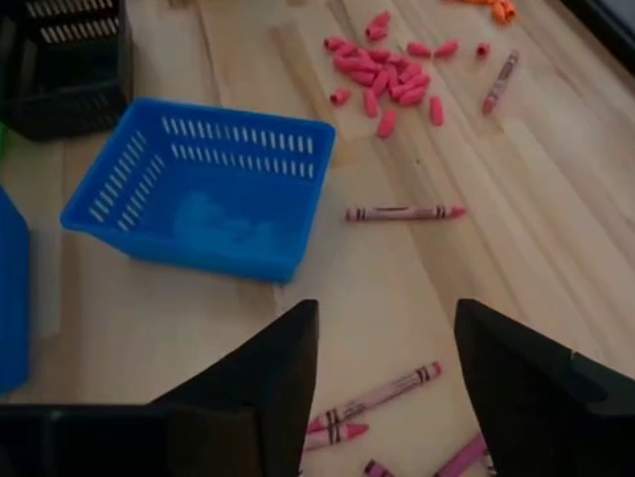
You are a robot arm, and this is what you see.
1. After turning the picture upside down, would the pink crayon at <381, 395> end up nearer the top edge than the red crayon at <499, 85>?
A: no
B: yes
B
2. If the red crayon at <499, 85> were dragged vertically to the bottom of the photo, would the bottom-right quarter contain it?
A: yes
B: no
A
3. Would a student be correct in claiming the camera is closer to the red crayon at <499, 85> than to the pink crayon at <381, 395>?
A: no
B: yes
A
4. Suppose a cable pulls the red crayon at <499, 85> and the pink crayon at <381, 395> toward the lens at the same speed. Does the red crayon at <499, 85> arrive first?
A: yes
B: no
B
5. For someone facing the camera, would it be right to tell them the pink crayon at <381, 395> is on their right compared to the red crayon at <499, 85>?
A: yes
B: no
A
